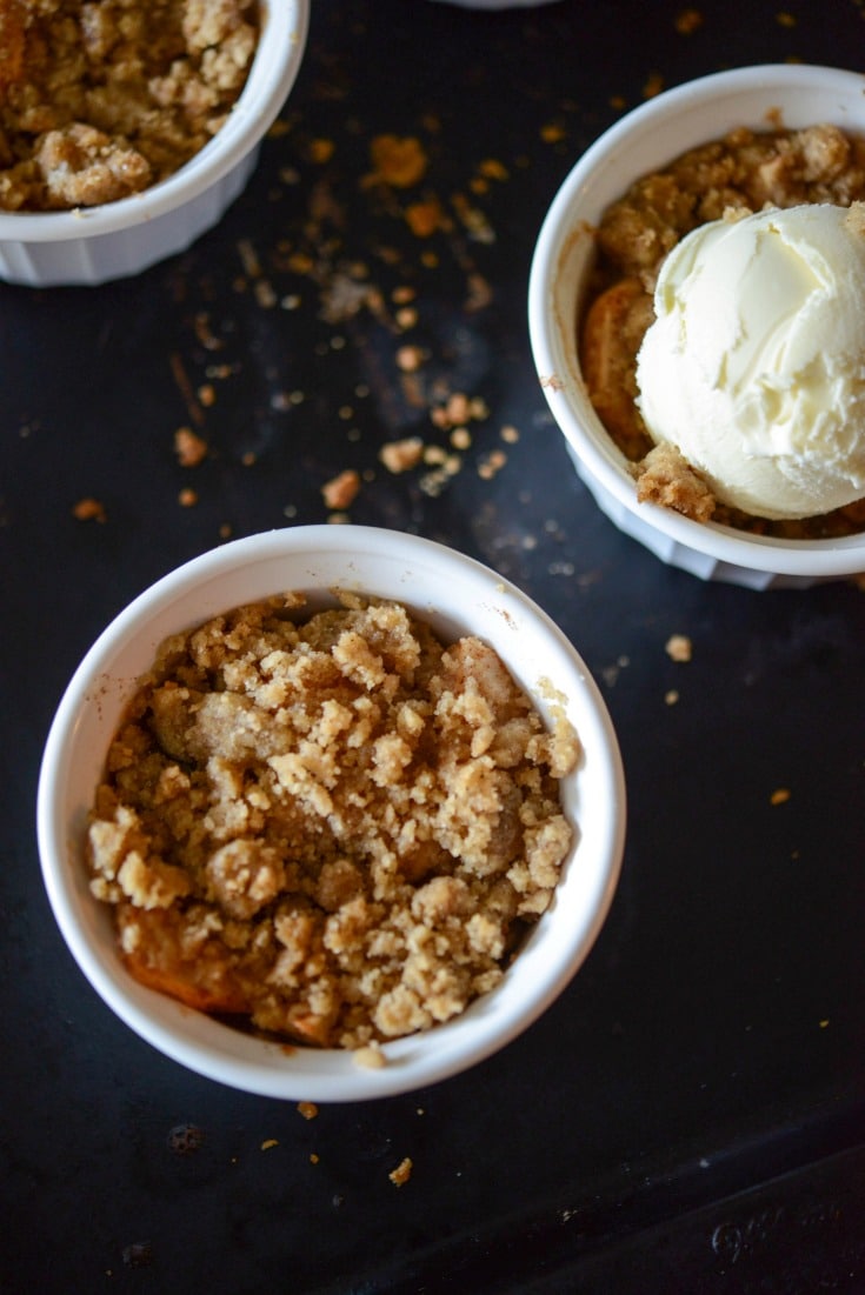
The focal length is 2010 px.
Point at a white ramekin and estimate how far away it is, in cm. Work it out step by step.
Pixel: (447, 614)
Edges: (79, 671), (597, 930)
Apparent span = √((597 − 79)² + (930 − 671)²) = 579 px
Actual span ≈ 9.3 cm
Distance from the camera = focal length × actual span / apparent span = 2010 × 9.3 / 579 = 32.3 cm
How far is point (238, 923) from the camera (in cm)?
31.8
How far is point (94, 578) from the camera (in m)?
0.37
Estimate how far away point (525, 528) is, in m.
0.38
